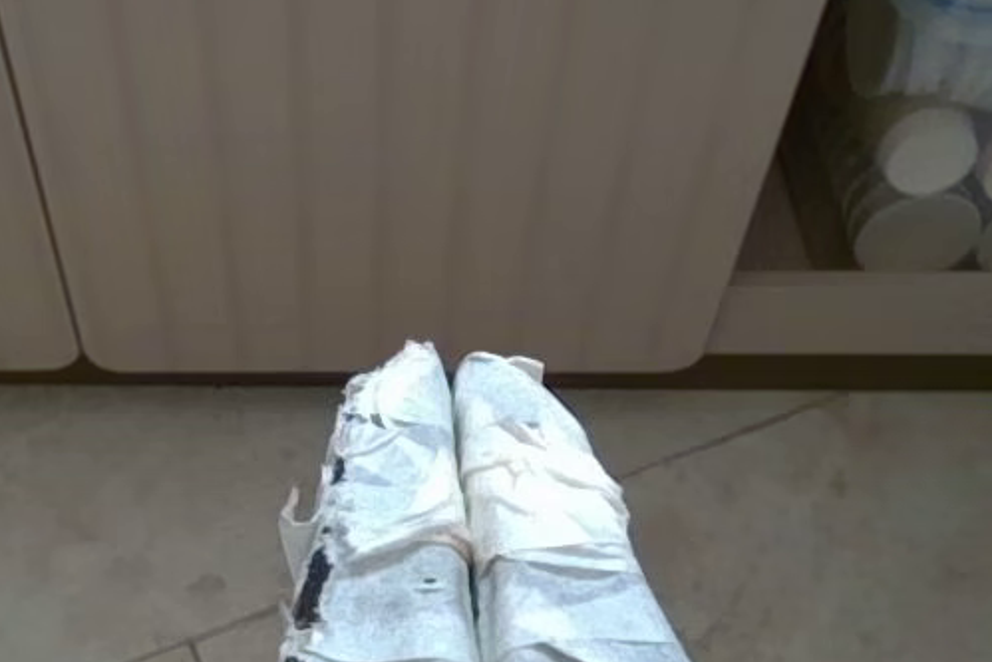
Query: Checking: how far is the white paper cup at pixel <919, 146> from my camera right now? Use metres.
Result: about 0.818 m
